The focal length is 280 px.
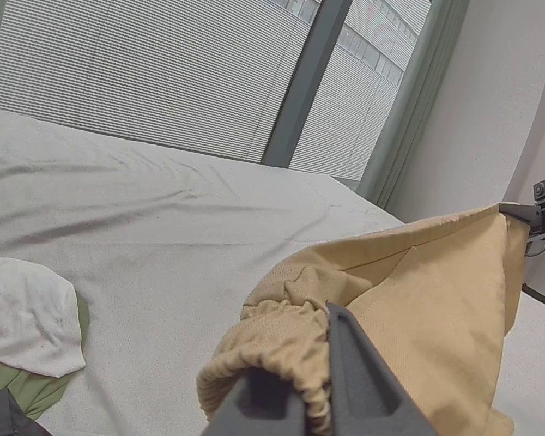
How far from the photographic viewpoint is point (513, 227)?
30.3 cm

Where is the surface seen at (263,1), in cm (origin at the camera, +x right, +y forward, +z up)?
(-7.1, 109.4, 101.3)

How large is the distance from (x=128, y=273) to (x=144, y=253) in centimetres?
6.2

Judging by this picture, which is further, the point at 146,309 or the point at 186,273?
the point at 186,273

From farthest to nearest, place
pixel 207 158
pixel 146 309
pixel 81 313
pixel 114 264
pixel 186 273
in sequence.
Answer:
pixel 207 158 → pixel 186 273 → pixel 114 264 → pixel 146 309 → pixel 81 313

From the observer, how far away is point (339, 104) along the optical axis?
153.8cm

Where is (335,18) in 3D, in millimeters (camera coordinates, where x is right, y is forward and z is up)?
(307, 1184, 1008)

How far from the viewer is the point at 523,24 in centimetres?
121.9

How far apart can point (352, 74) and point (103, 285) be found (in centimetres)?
160.4

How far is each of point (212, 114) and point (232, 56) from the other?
287 mm

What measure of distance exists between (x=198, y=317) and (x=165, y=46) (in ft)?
3.547

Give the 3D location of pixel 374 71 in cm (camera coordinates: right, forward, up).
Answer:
(63.6, 154.8, 91.6)

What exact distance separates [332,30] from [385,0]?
1.869 ft

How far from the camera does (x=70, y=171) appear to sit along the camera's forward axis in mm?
598

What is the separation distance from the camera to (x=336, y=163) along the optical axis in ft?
5.775

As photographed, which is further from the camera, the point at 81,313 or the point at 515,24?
the point at 515,24

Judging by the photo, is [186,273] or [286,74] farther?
[286,74]

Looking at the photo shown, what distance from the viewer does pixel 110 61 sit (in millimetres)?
922

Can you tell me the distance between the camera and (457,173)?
172.8cm

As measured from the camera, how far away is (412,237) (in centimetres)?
18.1

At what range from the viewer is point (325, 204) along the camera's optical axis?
111.6 centimetres

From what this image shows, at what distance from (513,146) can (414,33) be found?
1.072 m

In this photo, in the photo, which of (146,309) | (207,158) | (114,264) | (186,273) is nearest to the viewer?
(146,309)
